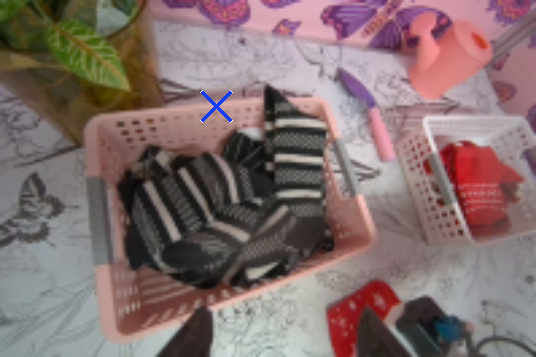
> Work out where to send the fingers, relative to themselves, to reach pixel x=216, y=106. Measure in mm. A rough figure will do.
86 to the left, then 39 up, then 239 forward
